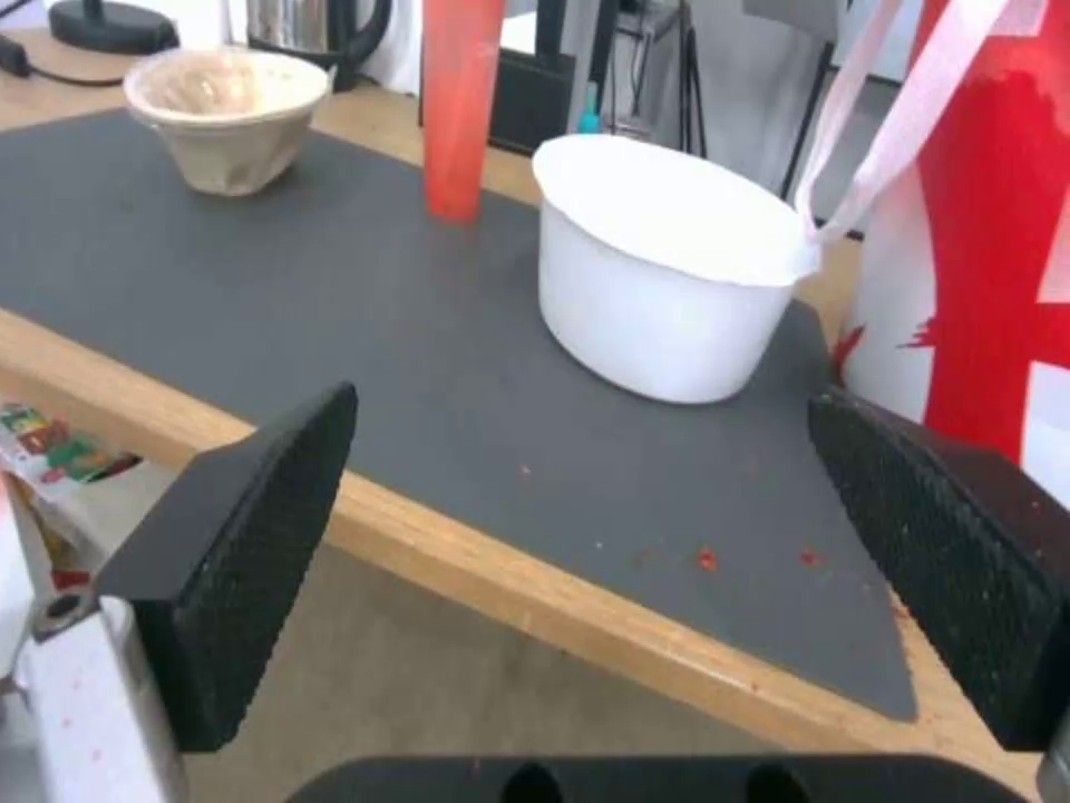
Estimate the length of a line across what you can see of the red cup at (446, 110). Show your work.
Actual size ≈ 6.5 cm
Edges: (422, 110), (490, 111)
Size in the image = √((490 − 422)² + (111 − 110)²) = 68 px
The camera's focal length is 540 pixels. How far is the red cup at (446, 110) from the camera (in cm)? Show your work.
Distance = focal length × actual size / size in the image = 540 × 6.5 / 68 = 51.6 cm
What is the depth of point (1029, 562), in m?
0.07
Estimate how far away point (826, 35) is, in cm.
151.6
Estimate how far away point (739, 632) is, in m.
0.27
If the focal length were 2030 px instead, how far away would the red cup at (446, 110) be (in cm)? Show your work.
Distance = focal length × actual size / size in the image = 2030 × 6.5 / 68 = 194.0 cm
